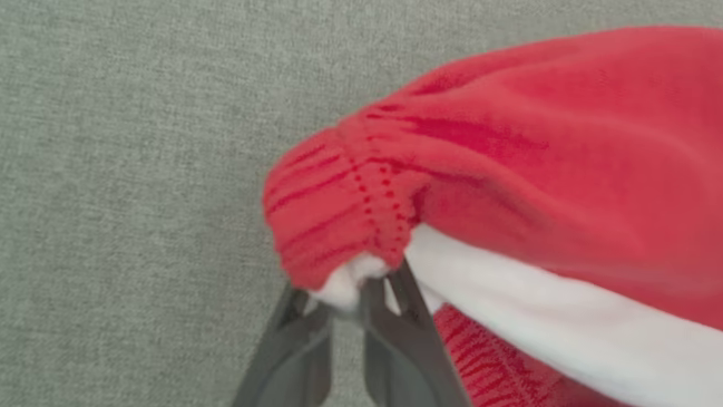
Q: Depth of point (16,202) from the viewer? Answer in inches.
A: 4.9 inches.
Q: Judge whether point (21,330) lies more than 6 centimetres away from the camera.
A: Yes.
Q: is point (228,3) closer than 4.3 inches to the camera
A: No.
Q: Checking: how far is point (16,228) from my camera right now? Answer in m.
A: 0.123 metres.
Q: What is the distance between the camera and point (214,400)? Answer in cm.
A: 12.6 centimetres.
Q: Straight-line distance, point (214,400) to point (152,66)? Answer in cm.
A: 8.9 centimetres.
